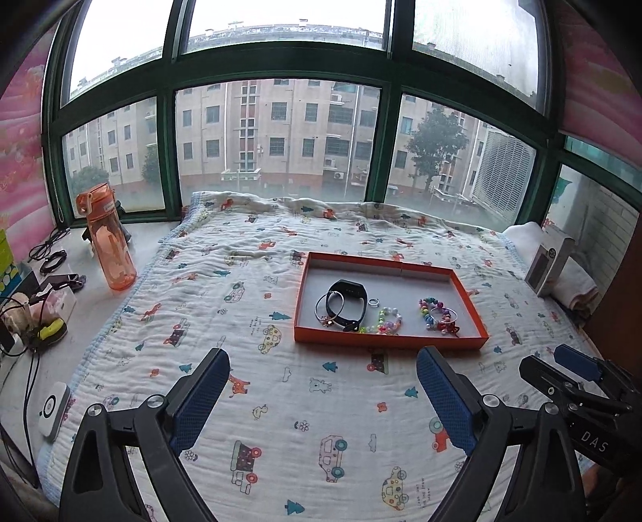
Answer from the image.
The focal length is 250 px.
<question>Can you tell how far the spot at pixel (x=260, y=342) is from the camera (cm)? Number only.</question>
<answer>32.2</answer>
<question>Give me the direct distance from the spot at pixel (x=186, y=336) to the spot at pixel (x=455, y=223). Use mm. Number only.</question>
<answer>772</answer>
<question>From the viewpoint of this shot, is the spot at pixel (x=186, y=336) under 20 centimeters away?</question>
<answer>No.</answer>
